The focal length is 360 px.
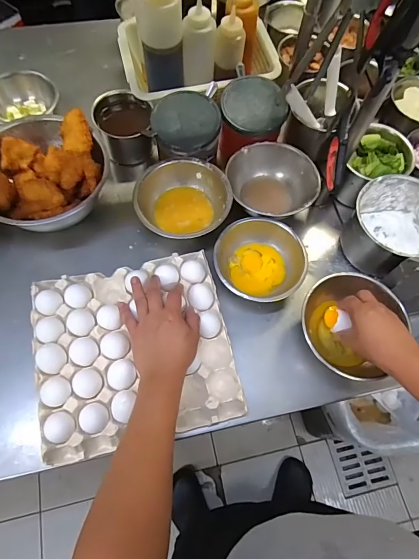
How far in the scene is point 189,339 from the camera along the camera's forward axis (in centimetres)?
51.4

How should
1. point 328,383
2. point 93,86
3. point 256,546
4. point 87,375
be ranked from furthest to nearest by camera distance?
point 93,86
point 328,383
point 87,375
point 256,546

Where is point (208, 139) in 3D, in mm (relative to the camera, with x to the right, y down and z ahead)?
(-1, -264, 687)

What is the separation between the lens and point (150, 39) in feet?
2.21

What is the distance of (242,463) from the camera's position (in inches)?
51.68

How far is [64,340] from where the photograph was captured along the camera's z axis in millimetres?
560

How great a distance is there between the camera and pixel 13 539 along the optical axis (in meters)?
1.21

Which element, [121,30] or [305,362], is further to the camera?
[121,30]

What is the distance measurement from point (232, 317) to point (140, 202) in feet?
0.86

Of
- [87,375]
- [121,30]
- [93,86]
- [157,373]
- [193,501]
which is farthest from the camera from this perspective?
[193,501]

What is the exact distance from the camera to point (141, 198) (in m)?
0.65

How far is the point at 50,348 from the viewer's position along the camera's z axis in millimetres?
552

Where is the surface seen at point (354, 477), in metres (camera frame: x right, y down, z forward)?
(0.530, 0.723, 1.329)

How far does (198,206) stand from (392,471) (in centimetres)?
125.3

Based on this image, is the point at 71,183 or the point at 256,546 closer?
the point at 256,546

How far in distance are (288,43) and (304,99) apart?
0.693 ft

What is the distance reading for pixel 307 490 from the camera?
4.189 ft

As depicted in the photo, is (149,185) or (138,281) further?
(149,185)

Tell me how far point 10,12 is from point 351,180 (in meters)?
2.06

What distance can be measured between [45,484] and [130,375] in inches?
40.70

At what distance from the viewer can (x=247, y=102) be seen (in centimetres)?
70.5

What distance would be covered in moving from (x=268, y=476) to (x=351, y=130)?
3.833 ft

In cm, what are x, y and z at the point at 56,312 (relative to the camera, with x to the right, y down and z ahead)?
(-24.2, 5.2, 57.6)
